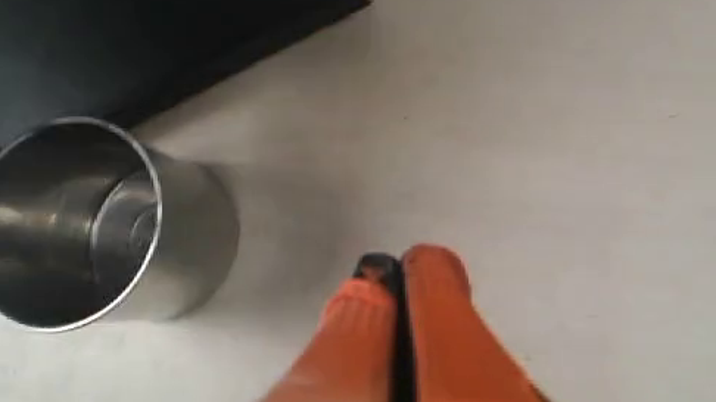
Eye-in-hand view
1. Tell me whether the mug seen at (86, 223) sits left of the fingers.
Yes.
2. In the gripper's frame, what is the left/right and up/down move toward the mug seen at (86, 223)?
Left 15.6 centimeters / down 10.6 centimeters.
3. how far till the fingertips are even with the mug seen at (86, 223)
Approximately 22.0 centimeters.
